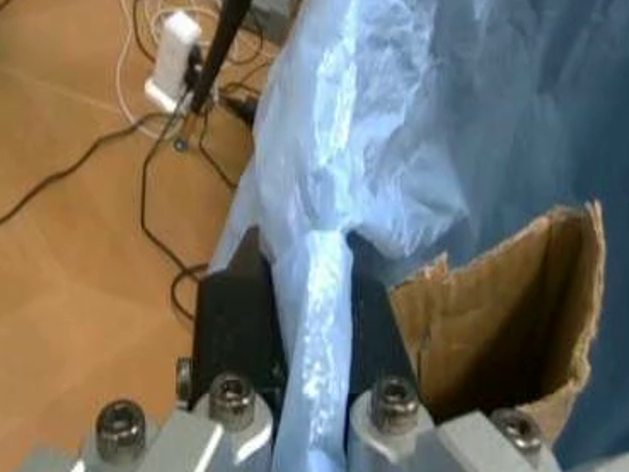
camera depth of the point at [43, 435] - 78.6 centimeters
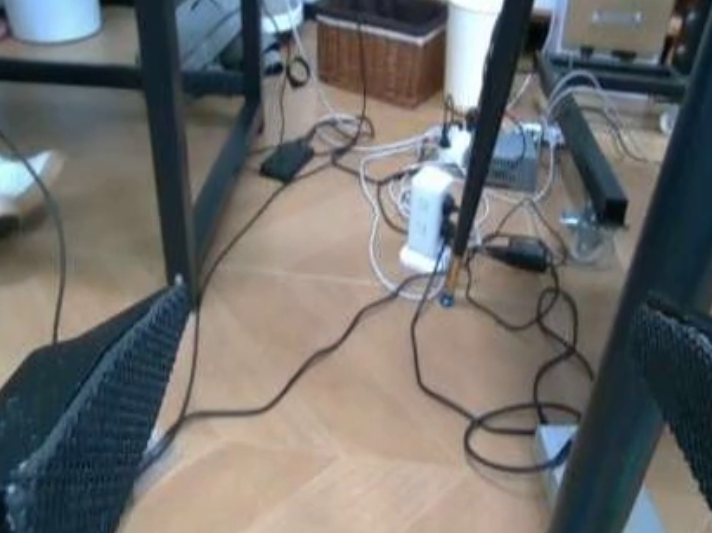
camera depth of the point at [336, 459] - 87.7 centimeters
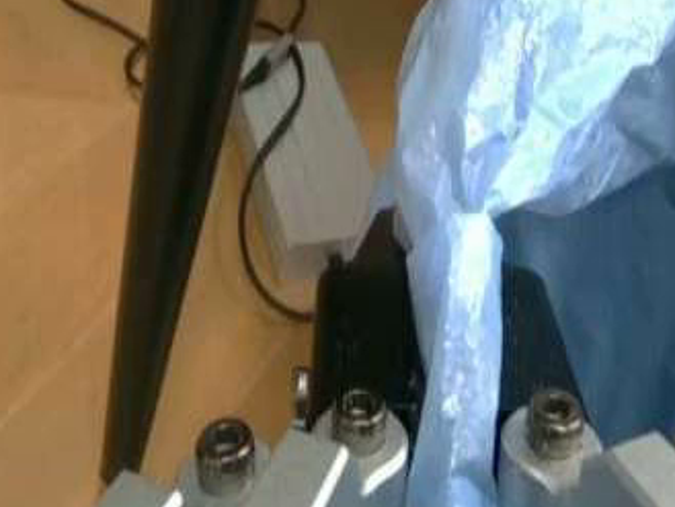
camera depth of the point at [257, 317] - 67.6 centimeters
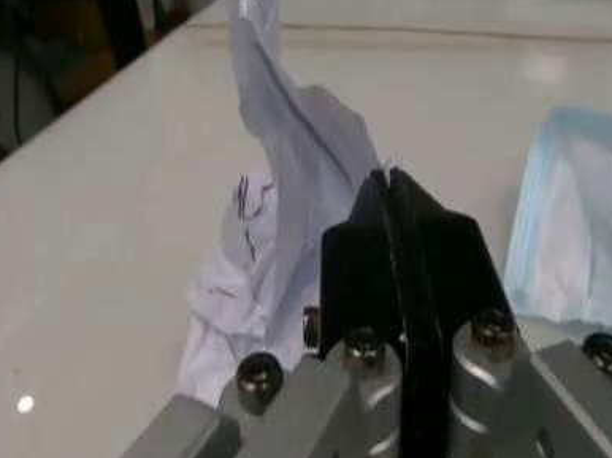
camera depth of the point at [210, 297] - 23.5 centimeters
